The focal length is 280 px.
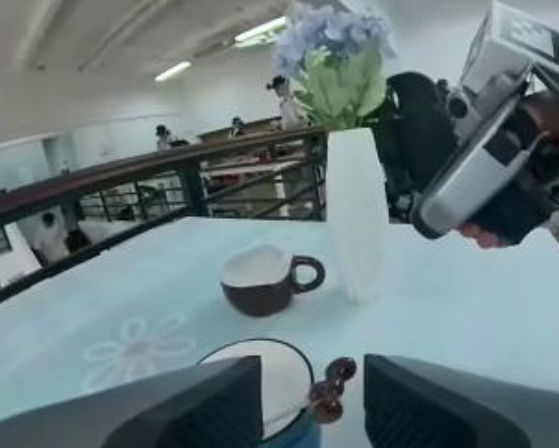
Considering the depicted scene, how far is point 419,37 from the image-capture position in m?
3.710

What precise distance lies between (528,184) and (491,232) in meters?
0.046

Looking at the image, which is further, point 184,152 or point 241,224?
point 184,152

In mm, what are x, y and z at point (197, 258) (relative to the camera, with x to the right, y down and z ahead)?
(-178, 73, 596)

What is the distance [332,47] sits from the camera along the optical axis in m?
0.248

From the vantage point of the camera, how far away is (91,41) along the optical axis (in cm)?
398.2

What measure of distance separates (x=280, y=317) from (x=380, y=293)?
0.136 meters

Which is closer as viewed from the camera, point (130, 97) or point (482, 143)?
point (482, 143)

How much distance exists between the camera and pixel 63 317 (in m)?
0.423

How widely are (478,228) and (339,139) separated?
176 millimetres

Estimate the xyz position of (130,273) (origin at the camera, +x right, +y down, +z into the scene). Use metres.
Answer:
(-0.319, 0.104, 0.567)

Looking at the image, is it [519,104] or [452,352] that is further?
[452,352]

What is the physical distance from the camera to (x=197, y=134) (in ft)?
18.395

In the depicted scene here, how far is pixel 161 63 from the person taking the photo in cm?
520.3

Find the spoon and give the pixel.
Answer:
(332, 391)

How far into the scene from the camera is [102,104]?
486.7 centimetres

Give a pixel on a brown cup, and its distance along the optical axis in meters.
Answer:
[263,284], 0.329 meters

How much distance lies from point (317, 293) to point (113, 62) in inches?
257.50

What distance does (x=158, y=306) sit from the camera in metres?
0.423
